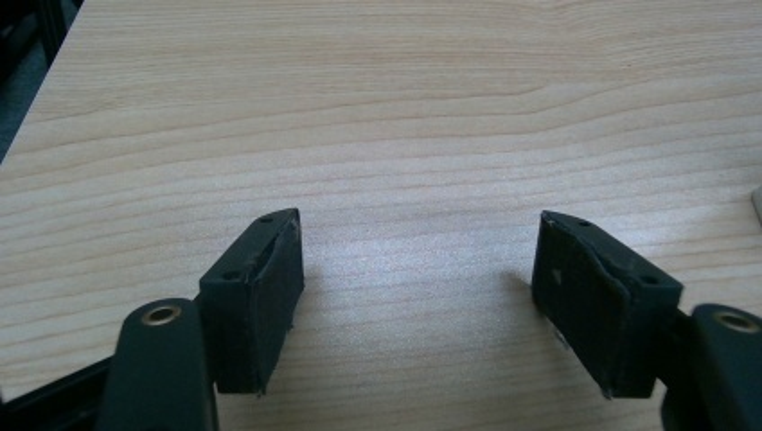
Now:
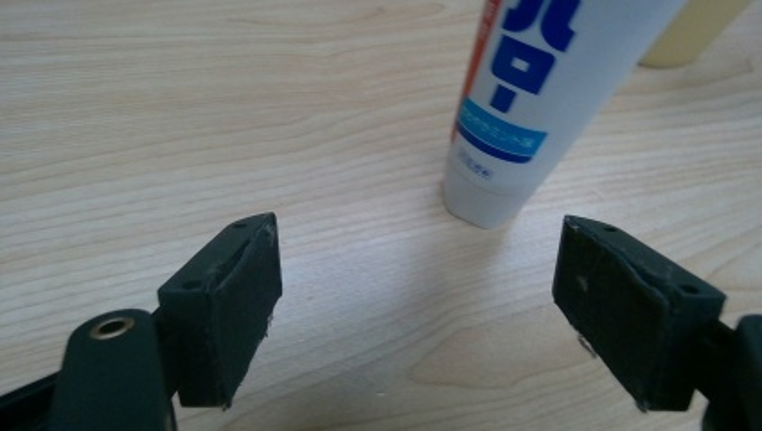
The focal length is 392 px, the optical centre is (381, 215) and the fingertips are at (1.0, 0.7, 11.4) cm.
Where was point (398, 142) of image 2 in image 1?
[673, 134]
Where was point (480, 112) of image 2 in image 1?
out of view
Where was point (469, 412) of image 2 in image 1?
out of view
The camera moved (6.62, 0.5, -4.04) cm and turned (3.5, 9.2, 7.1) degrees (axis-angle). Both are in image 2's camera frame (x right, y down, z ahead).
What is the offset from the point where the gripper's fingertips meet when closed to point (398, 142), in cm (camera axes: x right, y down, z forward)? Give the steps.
Same point in image 1: (673, 134)
Lens distortion: small
With the camera's turn undone = (673, 134) rotated by (-3.5, -9.2, -7.1) degrees = (573, 137)
Parallax in x = 573 − 398 = 175 px
Pixels from centre = 573 − 381 = 192 px
Depth = (focal length × move right − pixels from centre × move ahead) / parallax = (392 × 6.62 − 192 × (-4.04)) / 175 = (2595.04 − (-775.68)) / 175 = 3370.72 / 175 = 19.3 cm
Right of the camera = (x − centre x) × depth / focal length = (398 − 381) × 19.3 / 392 = 0.8 cm
Down from the camera = (y − centre y) × depth / focal length = (142 − 215) × 19.3 / 392 = -3.6 cm
Offset = (right, down, depth) − fingertips = (0.8, -3.6, 19.3) − (1.0, 0.7, 11.4) = (-0.2, -4.3, 7.9) cm
Would the fingertips close on that exact spot? no
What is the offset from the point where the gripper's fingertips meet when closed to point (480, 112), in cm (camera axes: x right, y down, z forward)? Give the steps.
Same point in image 1: out of view, so can't triangulate
Estimated depth ≈ 12.3 cm
Right of the camera = (x − centre x) × depth / focal length = (480 − 381) × 12.3 / 392 = 3.1 cm
Down from the camera = (y − centre y) × depth / focal length = (112 − 215) × 12.3 / 392 = -3.2 cm
Offset = (right, down, depth) − fingertips = (3.1, -3.2, 12.3) − (1.0, 0.7, 11.4) = (2.1, -3.9, 0.9) cm
Would the fingertips close on that exact spot? no
